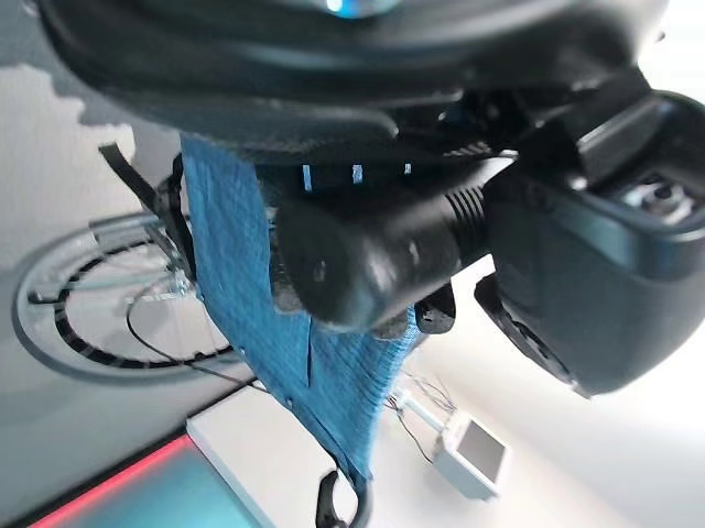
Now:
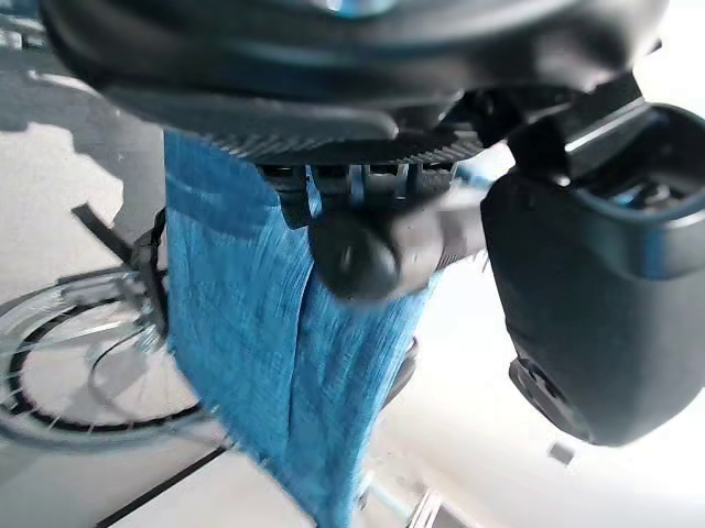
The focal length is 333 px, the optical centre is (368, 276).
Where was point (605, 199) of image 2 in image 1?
on the gripper
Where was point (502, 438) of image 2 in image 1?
[531, 370]
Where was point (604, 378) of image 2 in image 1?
on the gripper
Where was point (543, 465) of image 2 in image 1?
[567, 395]
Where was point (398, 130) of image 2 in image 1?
on the gripper
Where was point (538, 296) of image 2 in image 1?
on the gripper
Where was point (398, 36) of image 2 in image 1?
on the gripper
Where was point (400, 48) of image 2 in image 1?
on the gripper
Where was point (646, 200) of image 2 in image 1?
on the gripper
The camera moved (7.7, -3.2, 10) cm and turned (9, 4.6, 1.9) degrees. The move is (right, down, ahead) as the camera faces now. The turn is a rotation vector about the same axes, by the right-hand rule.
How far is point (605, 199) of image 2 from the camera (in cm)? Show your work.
Match in image 1: it moves with the camera, so can't triangulate
Depth ≈ 6.6 cm
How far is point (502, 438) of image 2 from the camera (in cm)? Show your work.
Match in image 1: (531, 370)
Lens distortion: small
Without the rotation = (531, 370) rotated by (-9, -4.6, -1.9) degrees = (511, 420)
Shift in y = 420 − 438 = -18 px
Pixels from centre = 420 − 276 = 144 px
Depth = (focal length × move down − pixels from centre × move ahead) / shift = (333 × (-3.2) − 144 × 10) / (-18) = (-1065.6 − 1440) / (-18) = -2505.6 / (-18) = 139.2 cm
